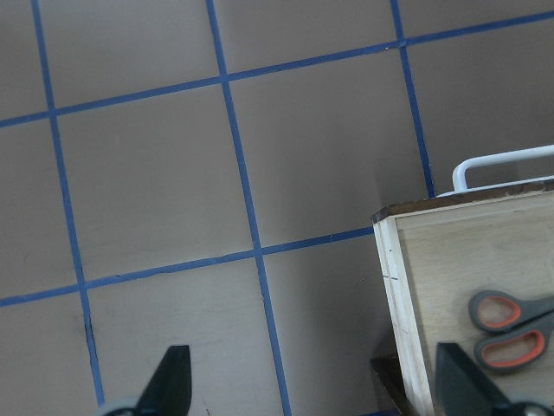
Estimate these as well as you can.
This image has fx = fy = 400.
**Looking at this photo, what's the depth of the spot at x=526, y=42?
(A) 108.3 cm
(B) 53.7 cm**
B

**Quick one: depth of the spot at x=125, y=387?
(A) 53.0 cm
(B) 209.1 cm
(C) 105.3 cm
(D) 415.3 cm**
A

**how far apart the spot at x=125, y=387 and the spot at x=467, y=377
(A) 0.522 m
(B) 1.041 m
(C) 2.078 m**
A

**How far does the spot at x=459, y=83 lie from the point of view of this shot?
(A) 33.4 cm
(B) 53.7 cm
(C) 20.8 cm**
B

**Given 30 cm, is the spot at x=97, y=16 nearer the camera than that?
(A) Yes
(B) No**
B

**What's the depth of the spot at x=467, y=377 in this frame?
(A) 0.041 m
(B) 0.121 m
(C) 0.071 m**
B

